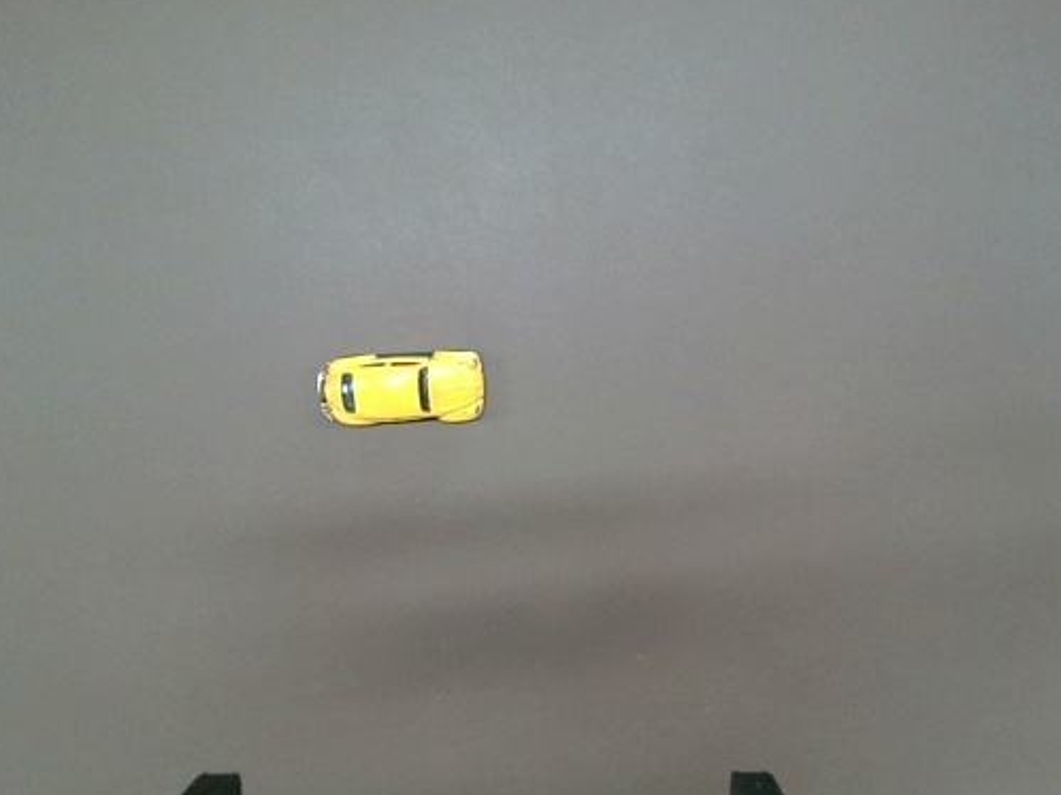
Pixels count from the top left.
The maximum extent of the car is roughly 110 mm.
Width-wise, the car comes in at 43 mm.
